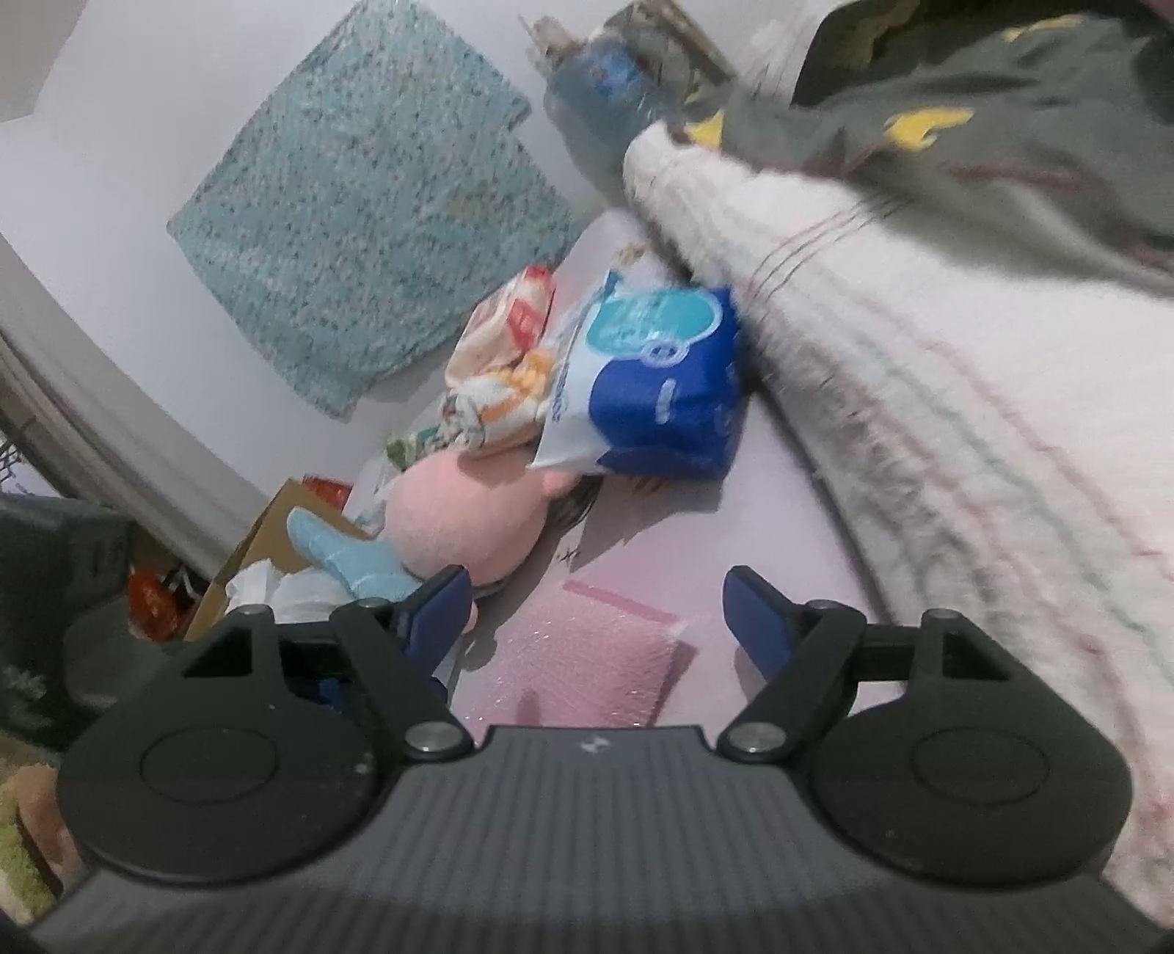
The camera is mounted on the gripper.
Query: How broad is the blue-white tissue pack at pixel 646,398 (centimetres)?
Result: ~8.0 cm
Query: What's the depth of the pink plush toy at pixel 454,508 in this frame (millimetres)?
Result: ~262 mm
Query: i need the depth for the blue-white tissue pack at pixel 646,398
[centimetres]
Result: ~21.9 cm
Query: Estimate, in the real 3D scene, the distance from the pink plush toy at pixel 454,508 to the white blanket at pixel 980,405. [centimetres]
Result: ~22.5 cm
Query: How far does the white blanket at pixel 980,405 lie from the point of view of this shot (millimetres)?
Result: ~114 mm
